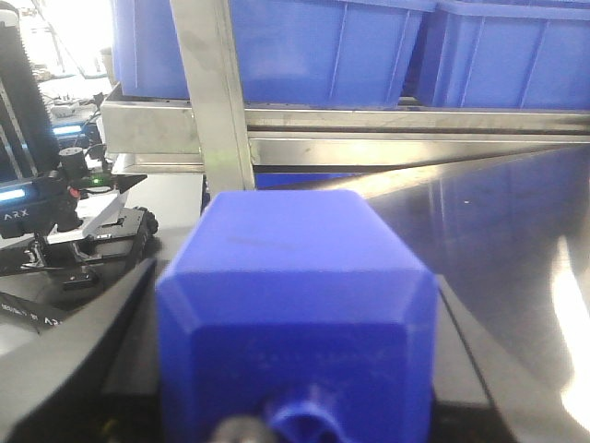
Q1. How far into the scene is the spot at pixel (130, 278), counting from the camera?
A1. about 4.2 inches

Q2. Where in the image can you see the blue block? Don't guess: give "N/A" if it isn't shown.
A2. (296, 295)

